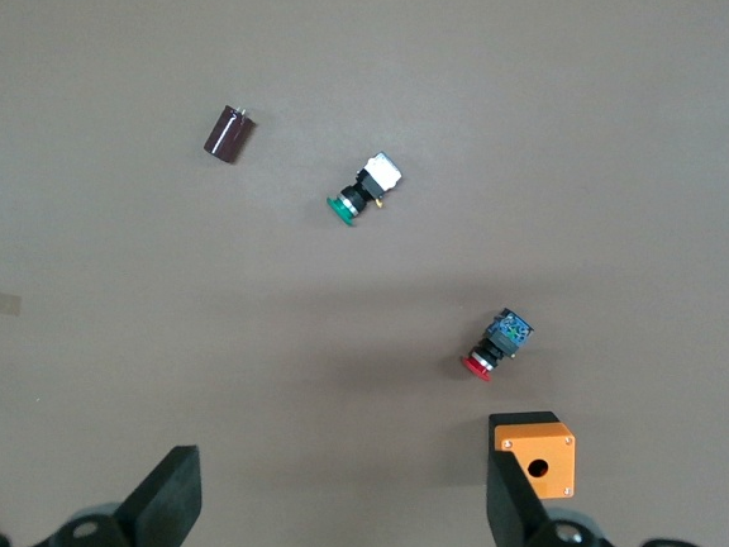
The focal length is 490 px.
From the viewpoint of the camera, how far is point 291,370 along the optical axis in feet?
1.844

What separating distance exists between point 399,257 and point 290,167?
152mm

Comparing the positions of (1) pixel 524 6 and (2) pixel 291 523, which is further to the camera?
(2) pixel 291 523

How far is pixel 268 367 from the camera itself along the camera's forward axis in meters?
0.562

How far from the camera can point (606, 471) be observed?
56.7cm

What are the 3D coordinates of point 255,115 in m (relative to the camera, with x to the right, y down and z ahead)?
(-0.115, -0.167, 0.523)

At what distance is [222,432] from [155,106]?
0.370m

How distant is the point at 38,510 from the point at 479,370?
0.556 metres

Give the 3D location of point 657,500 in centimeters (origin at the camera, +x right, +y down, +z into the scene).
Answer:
(35.4, 27.4, 57.0)

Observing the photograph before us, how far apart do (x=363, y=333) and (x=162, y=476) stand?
1.400 feet

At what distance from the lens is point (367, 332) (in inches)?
21.77

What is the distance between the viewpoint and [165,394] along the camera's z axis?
571mm

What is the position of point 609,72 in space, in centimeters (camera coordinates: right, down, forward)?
(25.7, -21.1, 50.5)

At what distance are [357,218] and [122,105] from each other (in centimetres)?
27.6

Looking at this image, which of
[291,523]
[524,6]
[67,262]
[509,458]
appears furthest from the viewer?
[291,523]

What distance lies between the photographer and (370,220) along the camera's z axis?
0.535 meters

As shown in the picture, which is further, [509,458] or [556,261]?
[556,261]

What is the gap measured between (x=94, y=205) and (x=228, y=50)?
222 mm

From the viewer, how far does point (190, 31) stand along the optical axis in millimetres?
513

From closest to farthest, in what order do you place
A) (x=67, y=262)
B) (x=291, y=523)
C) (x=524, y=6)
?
1. (x=524, y=6)
2. (x=67, y=262)
3. (x=291, y=523)

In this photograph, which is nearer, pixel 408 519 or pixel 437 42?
pixel 437 42

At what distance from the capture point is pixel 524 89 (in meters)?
0.510

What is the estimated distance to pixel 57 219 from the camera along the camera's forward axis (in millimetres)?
546
